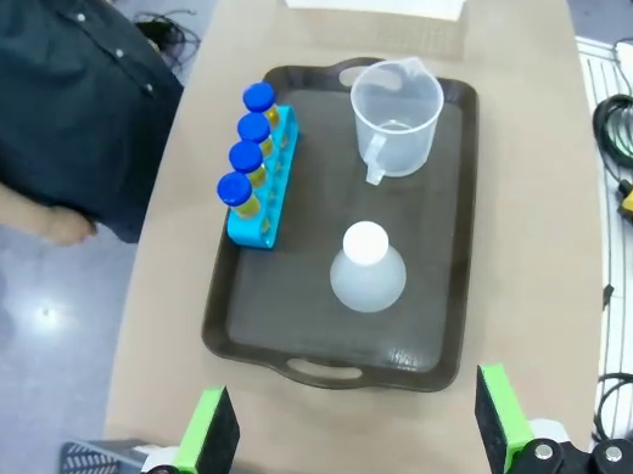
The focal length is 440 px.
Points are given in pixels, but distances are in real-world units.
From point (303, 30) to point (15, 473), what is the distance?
2.00 metres

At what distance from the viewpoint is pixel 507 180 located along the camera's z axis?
0.52 metres

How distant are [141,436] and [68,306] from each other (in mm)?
1344

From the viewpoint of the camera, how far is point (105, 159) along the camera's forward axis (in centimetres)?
62.4

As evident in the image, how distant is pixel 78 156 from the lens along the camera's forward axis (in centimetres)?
58.0

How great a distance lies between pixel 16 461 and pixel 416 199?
1.95 metres

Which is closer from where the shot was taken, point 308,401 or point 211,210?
point 308,401

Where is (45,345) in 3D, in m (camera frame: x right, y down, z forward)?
(-1.118, 0.434, 1.541)

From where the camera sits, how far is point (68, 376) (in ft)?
4.88

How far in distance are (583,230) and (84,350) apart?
166.6 cm

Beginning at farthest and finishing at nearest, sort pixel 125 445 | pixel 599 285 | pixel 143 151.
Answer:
pixel 143 151 → pixel 599 285 → pixel 125 445

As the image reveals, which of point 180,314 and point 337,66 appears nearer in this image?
point 180,314

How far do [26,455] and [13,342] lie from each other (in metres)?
0.50

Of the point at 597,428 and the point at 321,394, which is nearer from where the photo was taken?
the point at 321,394

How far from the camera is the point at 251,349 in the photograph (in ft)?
1.61

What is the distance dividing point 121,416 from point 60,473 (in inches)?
5.39

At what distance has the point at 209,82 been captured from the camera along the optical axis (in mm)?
628

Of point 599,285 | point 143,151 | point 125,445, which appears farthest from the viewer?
point 143,151

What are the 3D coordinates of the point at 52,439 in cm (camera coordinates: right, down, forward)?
(-106.6, 80.1, 142.0)

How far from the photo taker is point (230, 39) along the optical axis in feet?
2.13

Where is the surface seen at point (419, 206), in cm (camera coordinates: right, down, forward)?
(12.4, -3.8, 52.2)

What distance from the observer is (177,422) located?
484 millimetres

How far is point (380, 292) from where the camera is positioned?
1.437ft
